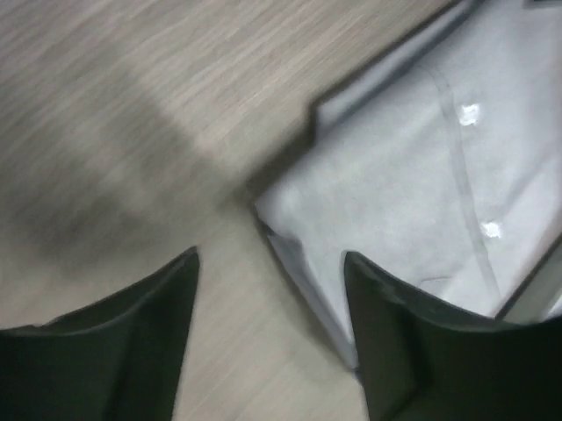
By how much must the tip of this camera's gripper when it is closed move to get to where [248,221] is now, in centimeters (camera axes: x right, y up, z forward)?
(-1.4, 1.3, 3.2)

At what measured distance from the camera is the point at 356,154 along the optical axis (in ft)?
0.570

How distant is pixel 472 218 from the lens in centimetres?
24.6

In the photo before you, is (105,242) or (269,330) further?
(269,330)

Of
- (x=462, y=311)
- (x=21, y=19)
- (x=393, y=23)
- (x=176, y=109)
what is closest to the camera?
(x=462, y=311)

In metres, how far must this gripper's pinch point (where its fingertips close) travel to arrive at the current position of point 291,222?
0.024

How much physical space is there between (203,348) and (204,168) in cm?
10.0

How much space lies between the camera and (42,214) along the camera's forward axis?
0.131 meters

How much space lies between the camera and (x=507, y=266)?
293 mm

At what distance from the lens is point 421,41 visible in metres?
0.204

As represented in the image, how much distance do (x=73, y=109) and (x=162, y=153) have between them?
0.119 ft

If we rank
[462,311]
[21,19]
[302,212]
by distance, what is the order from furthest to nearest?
[302,212] → [21,19] → [462,311]

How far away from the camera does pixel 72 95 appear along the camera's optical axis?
0.410 feet

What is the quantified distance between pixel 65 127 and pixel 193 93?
0.168 feet

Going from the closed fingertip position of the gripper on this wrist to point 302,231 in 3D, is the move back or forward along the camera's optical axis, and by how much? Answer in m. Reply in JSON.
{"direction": "forward", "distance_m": 0.022}

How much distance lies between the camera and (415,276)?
0.225 meters

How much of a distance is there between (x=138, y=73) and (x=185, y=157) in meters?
0.038

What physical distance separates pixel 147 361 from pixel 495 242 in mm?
275

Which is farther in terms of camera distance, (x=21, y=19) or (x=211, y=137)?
(x=211, y=137)

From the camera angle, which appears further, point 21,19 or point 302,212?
point 302,212

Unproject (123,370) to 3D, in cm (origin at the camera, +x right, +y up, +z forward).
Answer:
(-3.4, -3.4, 7.4)

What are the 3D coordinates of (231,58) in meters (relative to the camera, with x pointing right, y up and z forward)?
(-0.022, 0.068, 0.152)

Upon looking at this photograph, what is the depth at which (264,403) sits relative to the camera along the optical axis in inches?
9.09

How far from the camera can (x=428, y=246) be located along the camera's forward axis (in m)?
0.226

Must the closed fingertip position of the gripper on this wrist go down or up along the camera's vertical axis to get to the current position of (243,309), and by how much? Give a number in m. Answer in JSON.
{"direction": "down", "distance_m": 0.037}

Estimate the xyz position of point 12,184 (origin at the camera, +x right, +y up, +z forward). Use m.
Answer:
(-0.097, 0.010, 0.123)

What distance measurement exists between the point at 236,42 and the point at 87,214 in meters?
0.097
